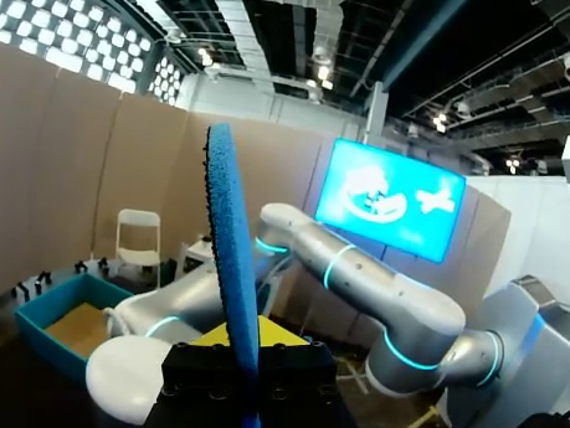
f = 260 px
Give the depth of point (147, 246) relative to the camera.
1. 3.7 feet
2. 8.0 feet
2
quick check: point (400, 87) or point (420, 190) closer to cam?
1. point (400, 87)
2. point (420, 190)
2
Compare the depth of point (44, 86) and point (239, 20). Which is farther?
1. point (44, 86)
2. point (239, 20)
2
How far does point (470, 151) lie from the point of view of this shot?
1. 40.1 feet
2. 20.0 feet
2
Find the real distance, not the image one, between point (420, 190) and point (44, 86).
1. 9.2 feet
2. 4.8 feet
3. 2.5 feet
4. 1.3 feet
1
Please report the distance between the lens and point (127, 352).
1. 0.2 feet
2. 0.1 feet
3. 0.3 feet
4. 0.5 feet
4
